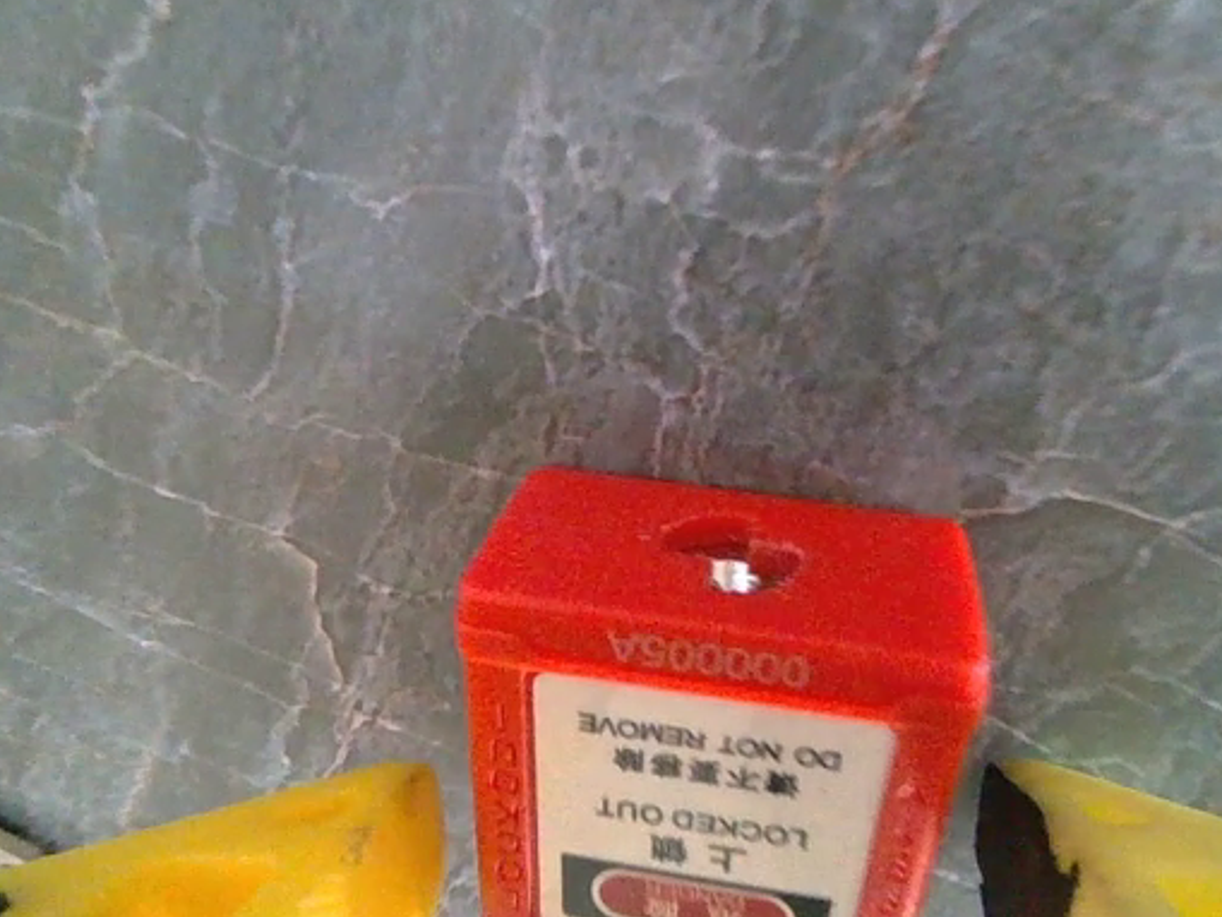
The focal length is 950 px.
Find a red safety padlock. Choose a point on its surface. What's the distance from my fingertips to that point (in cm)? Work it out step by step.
Where the fingertips would meet: pixel (698, 812), depth ~ 9.4 cm
Red safety padlock: pixel (728, 687), depth ~ 6.7 cm
Ahead = object depth - fingertip depth = 6.7 - 9.4 = -2.7 cm
Right of the fingertips ~ 0.2 cm
Down from the fingertips ~ -1.9 cm
Straight-line distance = sqrt(ahead**2 + right**2 + down**2) = sqrt((-2.7)**2 + 0.2**2 + (-1.9)**2) = 3.3 cm
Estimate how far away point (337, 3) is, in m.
0.069
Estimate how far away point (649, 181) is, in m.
0.072
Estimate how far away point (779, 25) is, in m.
0.065
